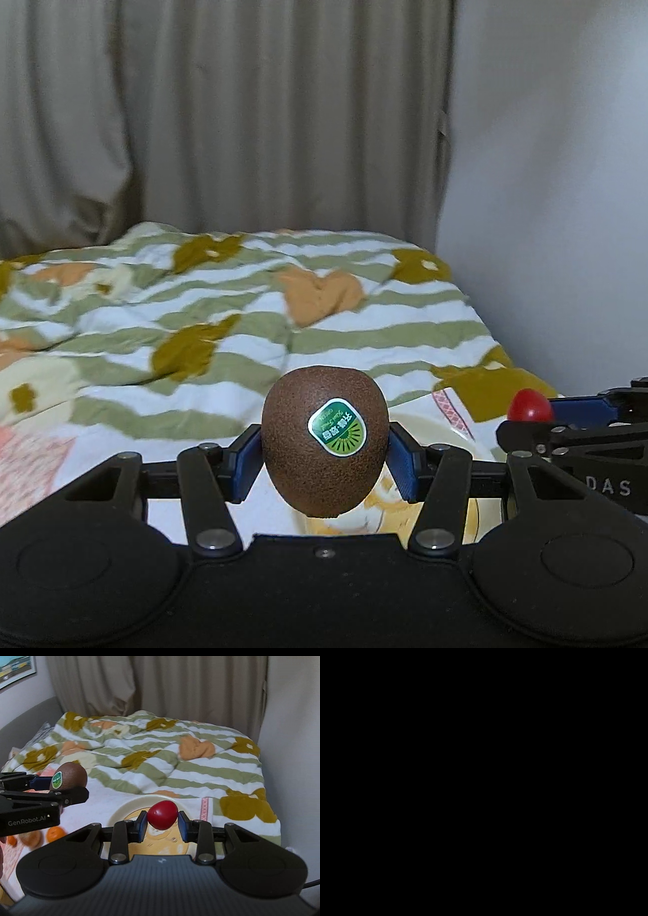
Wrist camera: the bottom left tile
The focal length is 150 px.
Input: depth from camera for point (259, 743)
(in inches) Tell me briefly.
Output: Along the camera's viewing axis, point (259, 743) is 39.9 in out.
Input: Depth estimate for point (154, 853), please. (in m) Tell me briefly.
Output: Point (154, 853) lies at roughly 0.278 m from the camera.
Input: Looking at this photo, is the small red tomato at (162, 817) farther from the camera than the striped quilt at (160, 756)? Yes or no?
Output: No.
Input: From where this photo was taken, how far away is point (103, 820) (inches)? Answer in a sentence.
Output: Seen from the camera, point (103, 820) lies at a depth of 13.5 in.
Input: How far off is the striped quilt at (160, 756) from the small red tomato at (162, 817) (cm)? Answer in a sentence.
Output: The small red tomato at (162, 817) and the striped quilt at (160, 756) sit about 64.5 cm from each other.
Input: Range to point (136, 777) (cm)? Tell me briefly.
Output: The depth of point (136, 777) is 65.6 cm.
